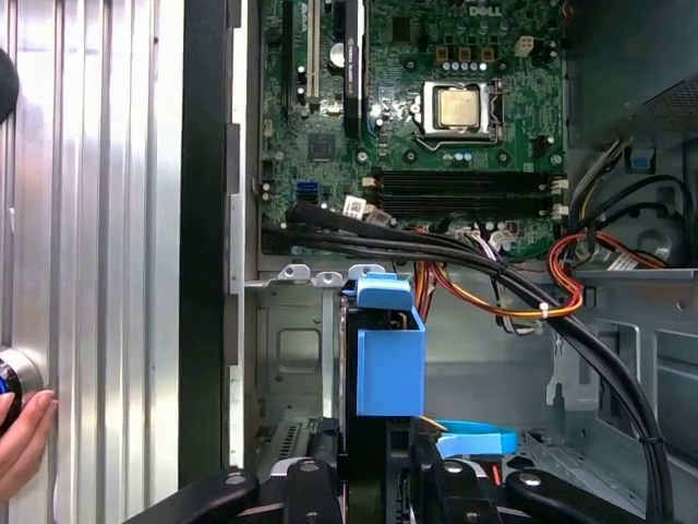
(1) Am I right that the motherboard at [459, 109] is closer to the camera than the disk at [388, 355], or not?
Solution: No
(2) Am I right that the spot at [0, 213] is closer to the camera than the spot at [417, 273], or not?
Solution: No
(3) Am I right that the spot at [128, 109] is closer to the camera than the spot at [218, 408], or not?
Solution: No
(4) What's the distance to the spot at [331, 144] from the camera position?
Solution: 34.3 centimetres
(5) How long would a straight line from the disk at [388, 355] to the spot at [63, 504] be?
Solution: 38.2 centimetres
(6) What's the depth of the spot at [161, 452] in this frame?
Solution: 35.6 centimetres
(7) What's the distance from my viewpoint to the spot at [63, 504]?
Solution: 35.5 centimetres
